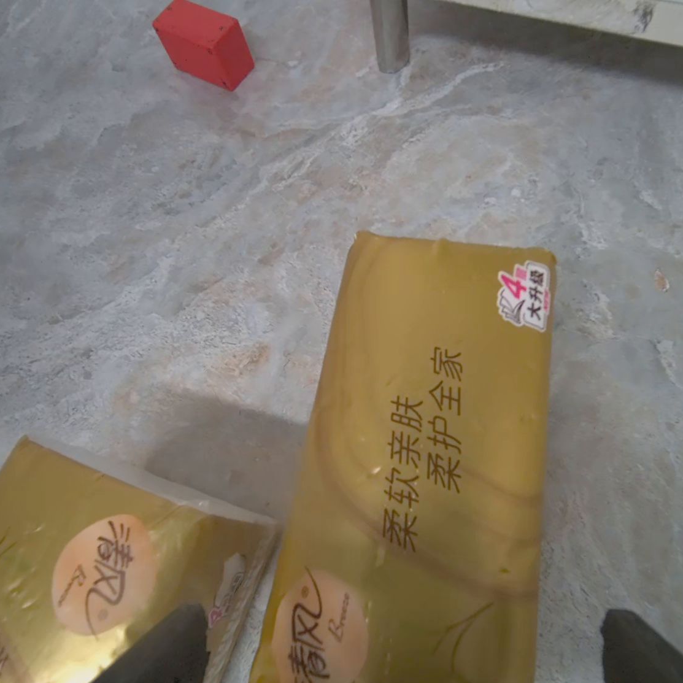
Suppose the robot picks up the gold tissue pack at (x=401, y=622), then the red block at (x=204, y=42). Which way does its hand move between the picks, left or right?
A. right
B. left
B.
If the robot pushed the gold tissue pack at (x=401, y=622) sideways toward the red block at (x=204, y=42), would it push to the left or right, as seen by the camera?
A. left
B. right
A.
If someone denied that the gold tissue pack at (x=401, y=622) is nearer the camera than the red block at (x=204, y=42), would they be wrong or right?
A. right
B. wrong
B.
